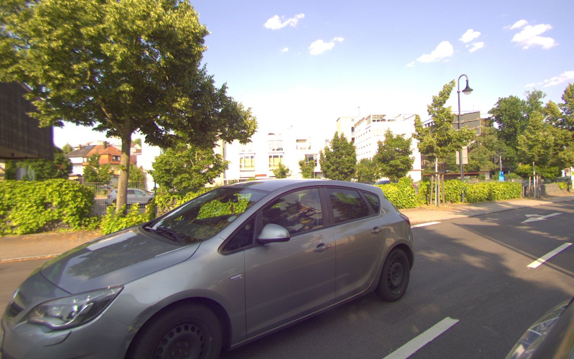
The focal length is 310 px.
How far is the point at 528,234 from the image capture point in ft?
26.3

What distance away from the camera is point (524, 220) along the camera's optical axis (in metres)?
10.6

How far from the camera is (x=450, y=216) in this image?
37.1ft

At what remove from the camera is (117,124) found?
31.3 feet

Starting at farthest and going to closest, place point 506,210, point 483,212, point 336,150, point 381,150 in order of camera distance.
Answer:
point 336,150 → point 381,150 → point 506,210 → point 483,212

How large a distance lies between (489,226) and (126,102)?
10564 millimetres

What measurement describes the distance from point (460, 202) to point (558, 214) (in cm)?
441

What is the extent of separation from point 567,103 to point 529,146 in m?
11.6

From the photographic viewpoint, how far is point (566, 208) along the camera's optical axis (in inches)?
568

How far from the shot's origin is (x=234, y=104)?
31.6 feet

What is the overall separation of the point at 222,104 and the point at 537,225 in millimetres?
10198

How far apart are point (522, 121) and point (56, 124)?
3708 inches

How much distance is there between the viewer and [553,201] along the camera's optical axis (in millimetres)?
18260

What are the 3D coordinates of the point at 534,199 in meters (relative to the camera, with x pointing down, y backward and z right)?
(1.18, -19.78, 15.54)

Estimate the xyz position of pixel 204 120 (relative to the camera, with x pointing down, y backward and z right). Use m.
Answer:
(-1.63, -8.92, -2.34)

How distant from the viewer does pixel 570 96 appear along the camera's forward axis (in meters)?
27.8

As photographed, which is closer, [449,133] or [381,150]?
[449,133]

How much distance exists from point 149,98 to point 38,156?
26944mm

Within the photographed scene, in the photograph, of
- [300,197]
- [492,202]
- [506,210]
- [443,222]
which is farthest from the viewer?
[492,202]

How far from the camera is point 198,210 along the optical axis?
11.9 feet

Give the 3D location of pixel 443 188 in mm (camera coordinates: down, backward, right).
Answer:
(429, -15978, 7986)

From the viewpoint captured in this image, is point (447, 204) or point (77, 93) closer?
point (77, 93)
